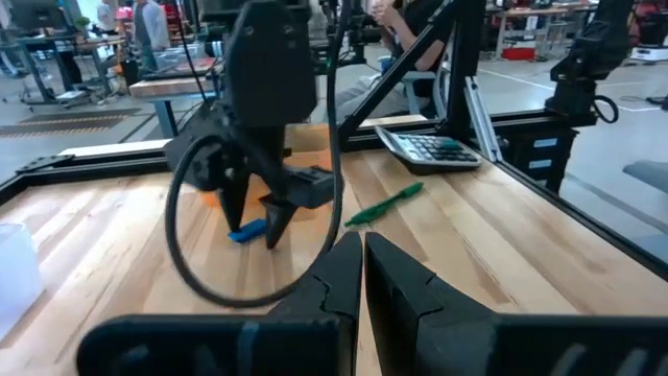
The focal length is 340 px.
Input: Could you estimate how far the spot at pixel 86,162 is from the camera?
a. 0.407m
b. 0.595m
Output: b.
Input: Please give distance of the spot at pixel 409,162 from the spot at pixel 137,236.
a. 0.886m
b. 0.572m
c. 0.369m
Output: c.
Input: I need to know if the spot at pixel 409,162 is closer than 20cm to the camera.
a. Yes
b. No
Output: b.
